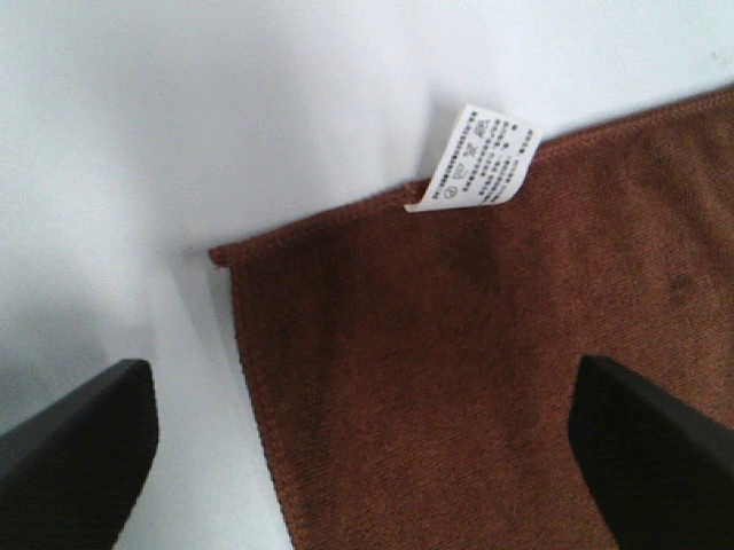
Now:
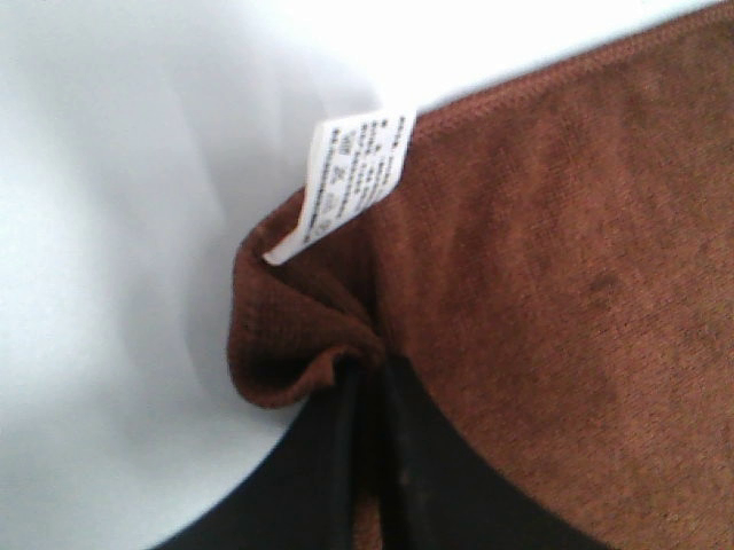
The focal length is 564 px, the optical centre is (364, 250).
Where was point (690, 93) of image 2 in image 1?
out of view
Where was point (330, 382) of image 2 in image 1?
on the gripper
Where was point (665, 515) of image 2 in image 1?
hidden
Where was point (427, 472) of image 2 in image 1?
on the gripper
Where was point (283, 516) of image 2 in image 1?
on the gripper
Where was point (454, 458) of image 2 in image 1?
on the gripper
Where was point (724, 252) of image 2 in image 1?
out of view
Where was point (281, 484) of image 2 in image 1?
on the gripper
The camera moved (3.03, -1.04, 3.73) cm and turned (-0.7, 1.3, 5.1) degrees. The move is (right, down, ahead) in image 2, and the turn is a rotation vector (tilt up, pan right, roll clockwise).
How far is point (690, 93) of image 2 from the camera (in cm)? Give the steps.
Same point in image 1: out of view, so can't triangulate
Depth ≈ 16.2 cm
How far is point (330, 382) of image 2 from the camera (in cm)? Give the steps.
Same point in image 1: it moves with the camera, so can't triangulate
Depth ≈ 10.2 cm
